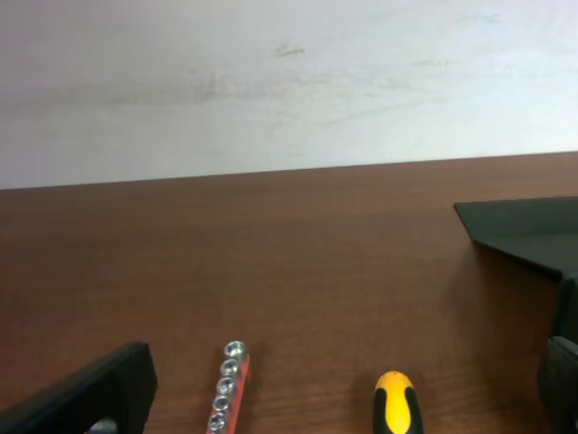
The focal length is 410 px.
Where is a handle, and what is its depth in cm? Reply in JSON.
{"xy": [395, 409], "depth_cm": 23.4}
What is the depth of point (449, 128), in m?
0.595
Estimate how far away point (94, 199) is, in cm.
54.8
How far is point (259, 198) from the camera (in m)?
0.535
